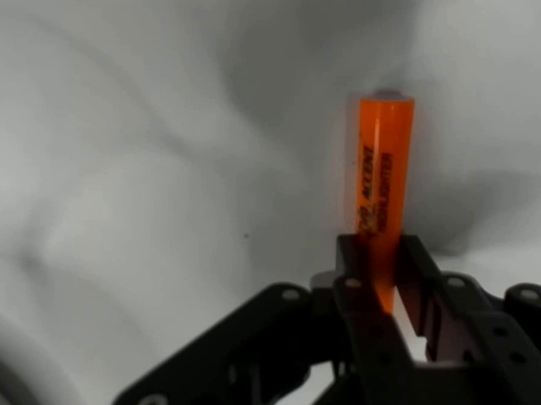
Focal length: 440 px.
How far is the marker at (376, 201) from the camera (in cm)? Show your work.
Real span ≈ 1.6 cm
Edge pixels: (356, 200), (403, 204)
Span in the image = sqrt((403 - 356)^2 + (204 - 200)^2) = 47 px
Depth = focal length * real span / span in the image = 440 * 1.6 / 47 = 15.0 cm
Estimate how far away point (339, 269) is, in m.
0.157
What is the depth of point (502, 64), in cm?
14.7
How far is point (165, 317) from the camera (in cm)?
19.4
